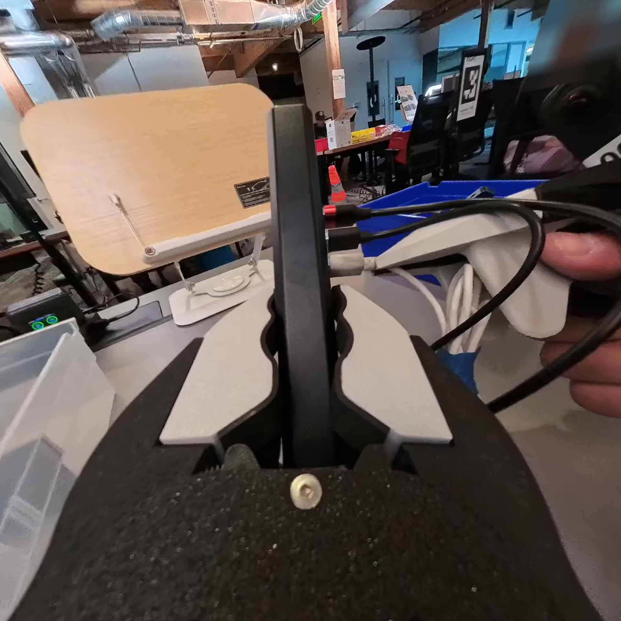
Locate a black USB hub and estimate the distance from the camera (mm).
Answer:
[297,218], 114 mm

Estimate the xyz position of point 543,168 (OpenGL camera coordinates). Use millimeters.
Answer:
(1383, 843, -1549)

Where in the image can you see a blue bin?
[437,195]

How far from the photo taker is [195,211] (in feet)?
1.244

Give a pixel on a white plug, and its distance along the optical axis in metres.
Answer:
(346, 265), 0.129 metres

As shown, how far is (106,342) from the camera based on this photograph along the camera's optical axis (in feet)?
1.407

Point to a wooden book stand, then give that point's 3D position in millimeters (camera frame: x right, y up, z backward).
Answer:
(151, 174), at (-222, 189, -363)

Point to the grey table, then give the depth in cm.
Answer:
(554, 470), 17.5 cm

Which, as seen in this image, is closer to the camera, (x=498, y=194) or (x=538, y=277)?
(x=538, y=277)

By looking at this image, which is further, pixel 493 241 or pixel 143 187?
pixel 143 187

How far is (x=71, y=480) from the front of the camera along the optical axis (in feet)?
0.650

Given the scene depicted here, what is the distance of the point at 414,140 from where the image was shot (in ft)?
8.274

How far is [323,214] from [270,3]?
651.1cm

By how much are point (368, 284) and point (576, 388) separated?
1.029 feet

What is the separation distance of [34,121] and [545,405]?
0.627 m

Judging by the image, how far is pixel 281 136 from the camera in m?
0.125

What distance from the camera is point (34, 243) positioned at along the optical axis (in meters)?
1.610

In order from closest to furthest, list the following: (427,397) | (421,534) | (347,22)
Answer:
(421,534)
(427,397)
(347,22)

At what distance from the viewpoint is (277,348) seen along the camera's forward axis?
107 millimetres

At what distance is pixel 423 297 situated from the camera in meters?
0.373

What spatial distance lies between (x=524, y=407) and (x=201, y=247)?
1.341ft

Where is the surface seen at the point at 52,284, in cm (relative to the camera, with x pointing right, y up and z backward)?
(-292.1, 29.5, -295.4)

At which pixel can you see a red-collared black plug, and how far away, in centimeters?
[339, 212], 12.7 centimeters
